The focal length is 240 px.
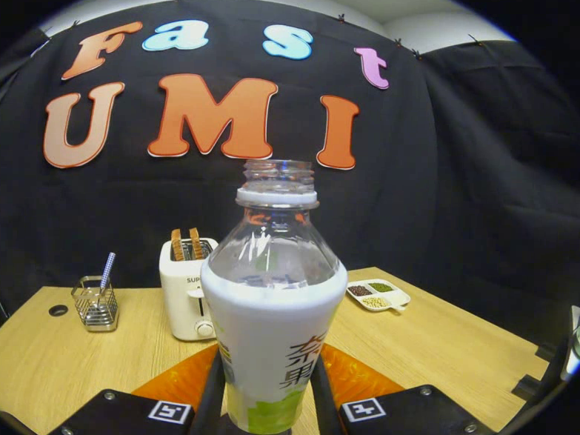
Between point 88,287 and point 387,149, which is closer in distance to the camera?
point 88,287

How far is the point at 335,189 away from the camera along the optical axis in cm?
80.6

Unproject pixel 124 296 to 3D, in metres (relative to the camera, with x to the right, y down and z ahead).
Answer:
(-0.390, 0.203, 0.446)

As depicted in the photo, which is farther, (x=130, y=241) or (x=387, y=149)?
(x=387, y=149)

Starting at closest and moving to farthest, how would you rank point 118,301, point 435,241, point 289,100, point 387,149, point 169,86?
point 118,301 → point 169,86 → point 289,100 → point 387,149 → point 435,241

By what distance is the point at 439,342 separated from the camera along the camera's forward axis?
0.361 meters

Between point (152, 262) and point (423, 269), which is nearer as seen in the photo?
point (152, 262)

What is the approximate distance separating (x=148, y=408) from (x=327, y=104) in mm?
902

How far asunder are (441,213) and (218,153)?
1014 millimetres

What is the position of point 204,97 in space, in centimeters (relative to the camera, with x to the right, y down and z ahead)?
(-23.3, -40.6, 59.0)

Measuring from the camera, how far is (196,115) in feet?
1.942

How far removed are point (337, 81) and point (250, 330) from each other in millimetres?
953

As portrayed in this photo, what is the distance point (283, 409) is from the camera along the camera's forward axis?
10.1 cm

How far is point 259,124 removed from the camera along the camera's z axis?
2.191ft

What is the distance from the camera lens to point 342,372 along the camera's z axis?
0.097m

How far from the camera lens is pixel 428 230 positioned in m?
1.038

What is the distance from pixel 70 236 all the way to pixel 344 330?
76.9 cm

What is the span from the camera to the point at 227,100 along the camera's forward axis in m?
0.618

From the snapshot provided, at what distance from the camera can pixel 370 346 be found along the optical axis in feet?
1.218

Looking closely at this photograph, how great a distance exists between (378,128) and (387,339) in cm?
82.7

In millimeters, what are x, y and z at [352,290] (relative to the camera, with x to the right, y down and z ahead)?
(169, 215, 594)

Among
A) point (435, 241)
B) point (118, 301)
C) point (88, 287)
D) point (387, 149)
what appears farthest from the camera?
point (435, 241)

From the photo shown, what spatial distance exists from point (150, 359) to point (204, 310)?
0.439 ft
